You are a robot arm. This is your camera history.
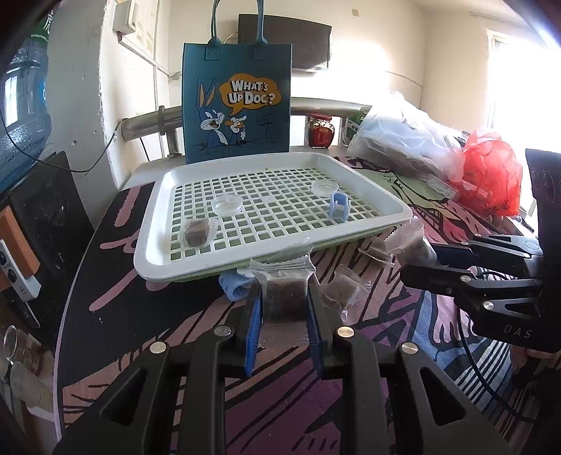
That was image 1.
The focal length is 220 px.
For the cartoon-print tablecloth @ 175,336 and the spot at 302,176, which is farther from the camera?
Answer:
The spot at 302,176.
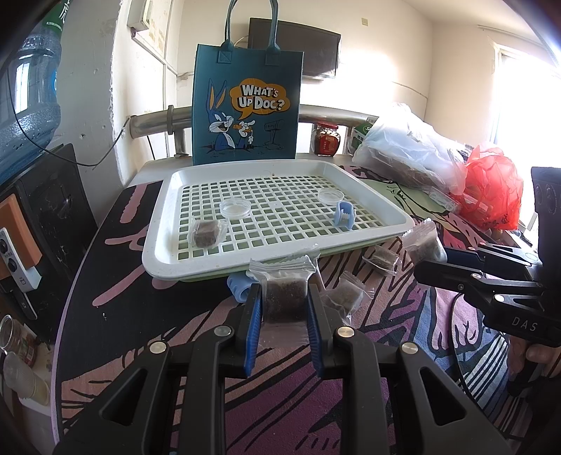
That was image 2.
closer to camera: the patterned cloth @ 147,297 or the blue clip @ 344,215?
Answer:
The patterned cloth.
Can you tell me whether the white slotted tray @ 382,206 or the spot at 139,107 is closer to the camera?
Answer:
The white slotted tray @ 382,206.
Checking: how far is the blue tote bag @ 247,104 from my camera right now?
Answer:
Around 429 millimeters.
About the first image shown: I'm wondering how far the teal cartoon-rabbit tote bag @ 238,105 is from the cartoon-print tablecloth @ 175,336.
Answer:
Around 472 millimeters.
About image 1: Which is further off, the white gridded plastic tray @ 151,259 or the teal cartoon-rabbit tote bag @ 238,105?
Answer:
The teal cartoon-rabbit tote bag.
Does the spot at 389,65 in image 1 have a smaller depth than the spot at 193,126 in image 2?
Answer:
No.
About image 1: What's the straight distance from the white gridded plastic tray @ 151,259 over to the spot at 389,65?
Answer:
Around 2463 millimeters.
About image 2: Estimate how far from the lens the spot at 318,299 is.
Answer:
Around 102 millimeters.
